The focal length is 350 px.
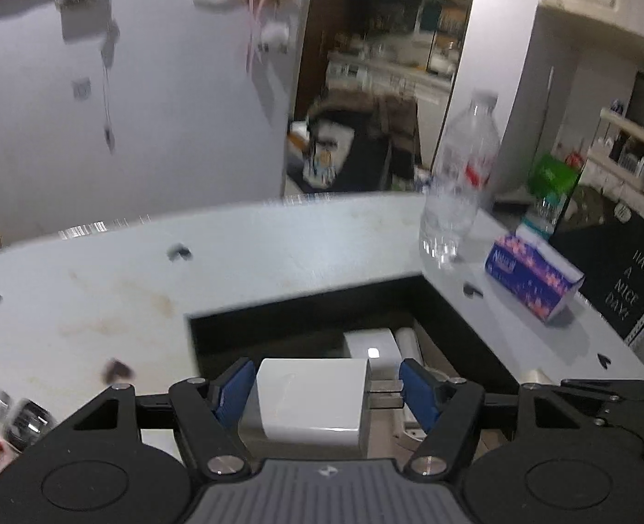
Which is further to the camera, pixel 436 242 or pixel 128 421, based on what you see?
pixel 436 242

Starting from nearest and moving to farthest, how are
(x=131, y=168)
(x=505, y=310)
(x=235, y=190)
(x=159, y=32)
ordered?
(x=505, y=310), (x=159, y=32), (x=131, y=168), (x=235, y=190)

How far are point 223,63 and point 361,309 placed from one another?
35.73 inches

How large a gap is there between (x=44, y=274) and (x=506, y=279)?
564 mm

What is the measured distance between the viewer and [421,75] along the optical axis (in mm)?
1822

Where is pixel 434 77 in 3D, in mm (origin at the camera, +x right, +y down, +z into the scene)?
(652, -1094, 1739)

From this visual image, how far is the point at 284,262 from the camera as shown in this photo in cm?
38.1

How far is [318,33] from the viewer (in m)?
2.652

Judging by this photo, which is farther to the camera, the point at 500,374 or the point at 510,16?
the point at 510,16

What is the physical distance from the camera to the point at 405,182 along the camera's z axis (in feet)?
4.336

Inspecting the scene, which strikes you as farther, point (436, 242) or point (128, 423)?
point (436, 242)

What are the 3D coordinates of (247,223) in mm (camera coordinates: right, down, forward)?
(-95, -50, 435)

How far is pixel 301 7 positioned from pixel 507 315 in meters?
1.014

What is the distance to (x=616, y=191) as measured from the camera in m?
1.007

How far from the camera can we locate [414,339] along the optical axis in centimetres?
28.4

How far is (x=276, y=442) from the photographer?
0.363 ft

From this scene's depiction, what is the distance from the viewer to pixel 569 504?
1.45 inches

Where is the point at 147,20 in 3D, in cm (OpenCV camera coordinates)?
(-47.6, -67.1, 67.9)

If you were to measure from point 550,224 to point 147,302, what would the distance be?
1636mm

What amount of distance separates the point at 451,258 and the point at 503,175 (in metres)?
1.427

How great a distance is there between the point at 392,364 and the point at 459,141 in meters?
0.260

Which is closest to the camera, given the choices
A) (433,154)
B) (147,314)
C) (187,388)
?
(187,388)

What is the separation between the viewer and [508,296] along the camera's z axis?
1.274ft
